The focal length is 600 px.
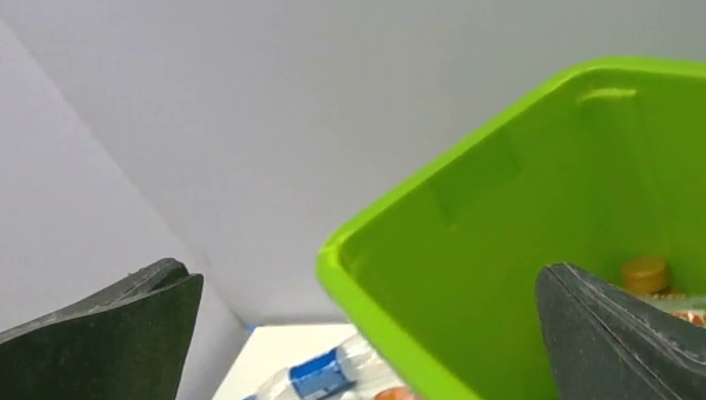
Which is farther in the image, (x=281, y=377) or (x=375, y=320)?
(x=281, y=377)

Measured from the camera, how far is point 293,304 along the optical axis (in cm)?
99.7

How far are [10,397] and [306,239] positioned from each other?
0.805 m

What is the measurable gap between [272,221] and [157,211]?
211 mm

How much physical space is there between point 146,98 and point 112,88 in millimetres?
56

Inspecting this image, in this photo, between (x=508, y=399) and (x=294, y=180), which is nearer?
(x=508, y=399)

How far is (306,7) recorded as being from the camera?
0.643 metres

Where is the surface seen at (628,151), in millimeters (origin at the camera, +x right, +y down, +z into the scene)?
(228, -41, 485)

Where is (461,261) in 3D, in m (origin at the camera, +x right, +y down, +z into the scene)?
(0.087, 0.049, 0.475)

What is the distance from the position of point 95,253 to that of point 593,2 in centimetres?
72.8

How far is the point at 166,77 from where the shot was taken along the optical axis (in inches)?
30.67

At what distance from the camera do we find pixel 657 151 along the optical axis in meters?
0.465

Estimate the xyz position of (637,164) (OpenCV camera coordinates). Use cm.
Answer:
(23.7, -2.9, 48.7)

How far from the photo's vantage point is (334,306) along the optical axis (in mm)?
957

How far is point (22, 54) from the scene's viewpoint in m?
0.822

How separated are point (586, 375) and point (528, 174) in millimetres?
383

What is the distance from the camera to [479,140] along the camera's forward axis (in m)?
0.457

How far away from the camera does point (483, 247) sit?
0.481 metres

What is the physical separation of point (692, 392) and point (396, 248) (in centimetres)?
36.8

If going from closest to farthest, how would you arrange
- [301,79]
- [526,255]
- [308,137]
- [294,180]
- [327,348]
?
[526,255] → [301,79] → [308,137] → [294,180] → [327,348]

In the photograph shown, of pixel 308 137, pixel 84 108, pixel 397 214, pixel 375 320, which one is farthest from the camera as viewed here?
pixel 84 108

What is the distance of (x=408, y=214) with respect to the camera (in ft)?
1.459

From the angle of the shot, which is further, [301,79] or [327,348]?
[327,348]
